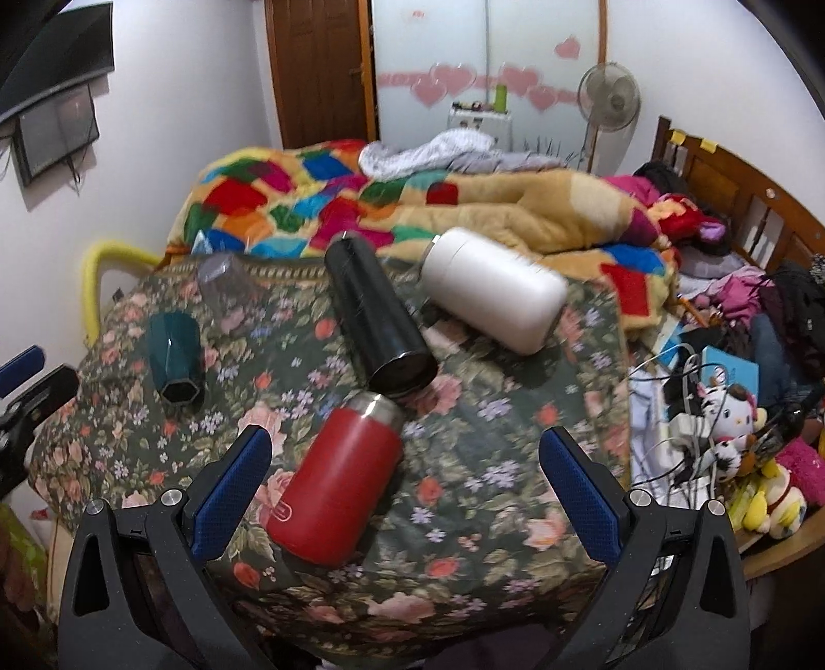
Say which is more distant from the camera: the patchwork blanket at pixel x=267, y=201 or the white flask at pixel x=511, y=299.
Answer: The patchwork blanket
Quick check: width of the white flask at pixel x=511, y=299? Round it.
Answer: 3 inches
